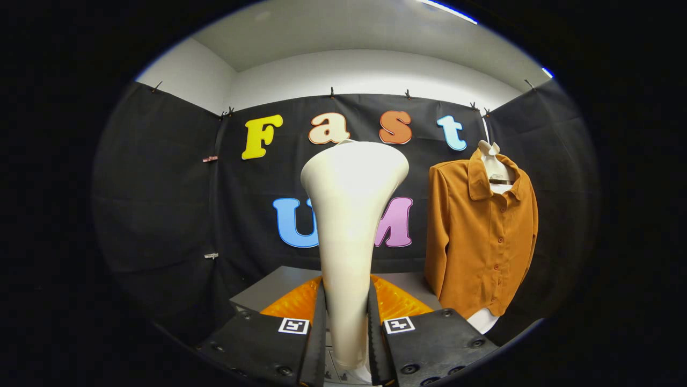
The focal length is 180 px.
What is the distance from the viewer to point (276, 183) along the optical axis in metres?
0.966

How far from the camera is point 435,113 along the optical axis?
958 millimetres

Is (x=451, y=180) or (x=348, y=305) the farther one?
(x=451, y=180)

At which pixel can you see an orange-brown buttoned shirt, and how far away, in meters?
(483,236), 0.366 meters

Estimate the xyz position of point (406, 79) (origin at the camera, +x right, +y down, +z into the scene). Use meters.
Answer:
(0.460, -1.068, 0.984)

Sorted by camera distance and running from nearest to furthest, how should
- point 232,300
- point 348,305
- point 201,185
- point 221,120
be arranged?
point 348,305 → point 232,300 → point 201,185 → point 221,120

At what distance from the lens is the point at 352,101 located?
969mm

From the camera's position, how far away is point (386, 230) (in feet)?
3.049

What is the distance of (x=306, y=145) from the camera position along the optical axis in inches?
38.10

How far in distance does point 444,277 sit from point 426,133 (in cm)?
95.5

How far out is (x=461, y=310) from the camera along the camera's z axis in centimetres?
32.7

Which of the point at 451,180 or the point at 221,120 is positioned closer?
the point at 451,180

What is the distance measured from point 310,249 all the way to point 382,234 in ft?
1.394

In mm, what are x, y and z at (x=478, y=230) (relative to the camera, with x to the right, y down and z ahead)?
(355, 92, 371)

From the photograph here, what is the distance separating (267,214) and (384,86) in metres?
1.262

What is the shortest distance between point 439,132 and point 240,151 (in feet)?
4.290

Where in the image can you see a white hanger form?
[496,167]

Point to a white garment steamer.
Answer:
(349,214)

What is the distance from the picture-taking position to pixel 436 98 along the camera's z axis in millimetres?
976

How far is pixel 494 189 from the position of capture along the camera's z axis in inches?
14.78
